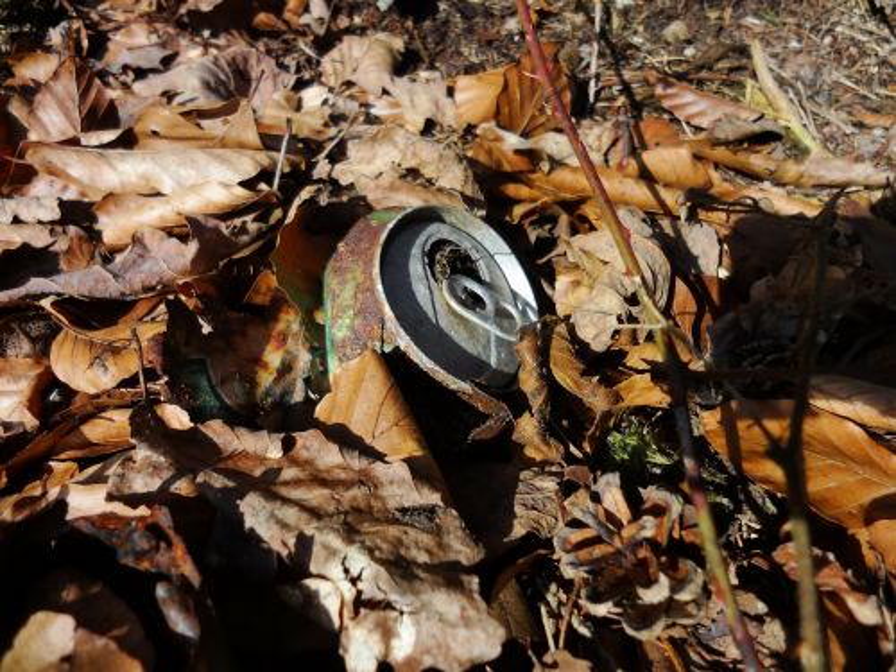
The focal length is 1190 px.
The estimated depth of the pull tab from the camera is thirty-seven centimetres.
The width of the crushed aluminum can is six centimetres.
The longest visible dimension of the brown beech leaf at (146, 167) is eight centimetres.
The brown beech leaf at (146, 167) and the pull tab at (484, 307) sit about twelve centimetres from each other.
